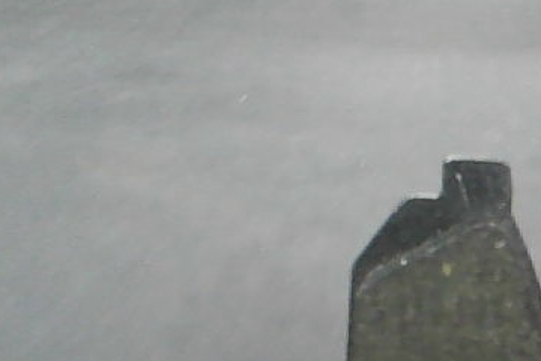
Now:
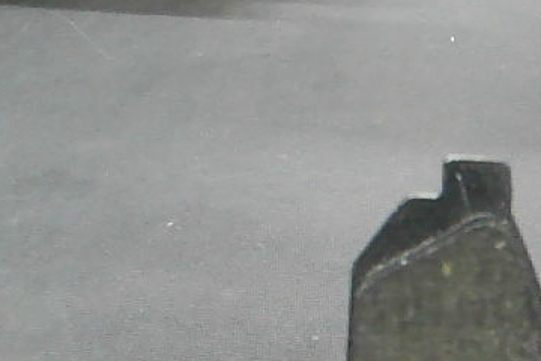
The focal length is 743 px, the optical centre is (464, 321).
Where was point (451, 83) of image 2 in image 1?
[452, 8]
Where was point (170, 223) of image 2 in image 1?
[243, 98]
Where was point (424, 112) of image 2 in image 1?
[431, 27]
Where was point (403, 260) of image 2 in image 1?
moved
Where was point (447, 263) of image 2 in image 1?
moved
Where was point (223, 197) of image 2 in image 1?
[281, 82]
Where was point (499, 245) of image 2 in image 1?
moved
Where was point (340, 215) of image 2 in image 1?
[373, 93]
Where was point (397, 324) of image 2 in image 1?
moved
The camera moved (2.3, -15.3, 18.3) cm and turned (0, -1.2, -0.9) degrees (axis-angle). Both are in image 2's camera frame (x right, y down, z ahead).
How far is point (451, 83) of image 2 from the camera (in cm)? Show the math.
Same point in image 1: (452, 8)
Lens distortion: small
Without the rotation = (452, 8) rotated by (0, 1.2, 0.9) degrees = (472, 8)
Shift in y = 8 - 83 = -75 px
Pixels from centre = 8 - 321 = -313 px
Depth = (focal length * move down - pixels from centre * move ahead) / shift = (743 * (-15.3) - (-313) * 18.3) / (-75) = (-11367.9 - (-5727.9)) / (-75) = -5640 / (-75) = 75.2 cm
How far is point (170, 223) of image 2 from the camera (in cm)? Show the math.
Same point in image 1: (243, 98)
Lens distortion: small
Without the rotation = (243, 98) rotated by (0, 1.2, 0.9) degrees = (263, 96)
Shift in y = 96 - 223 = -127 px
Pixels from centre = 96 - 321 = -225 px
Depth = (focal length * move down - pixels from centre * move ahead) / shift = (743 * (-15.3) - (-225) * 18.3) / (-127) = (-11367.9 - (-4117.5)) / (-127) = -7250.4 / (-127) = 57.1 cm
